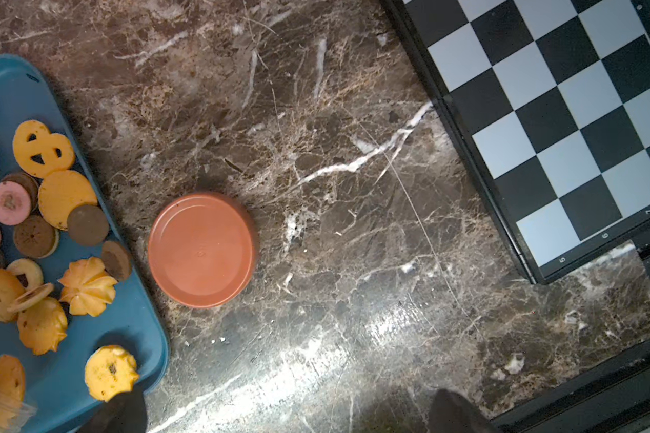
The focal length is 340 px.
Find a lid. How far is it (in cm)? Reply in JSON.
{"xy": [202, 236], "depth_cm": 25.4}
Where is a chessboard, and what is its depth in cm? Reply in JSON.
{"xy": [516, 2], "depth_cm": 23.3}
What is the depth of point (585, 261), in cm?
23.7
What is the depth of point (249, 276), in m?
0.257
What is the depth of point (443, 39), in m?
0.235
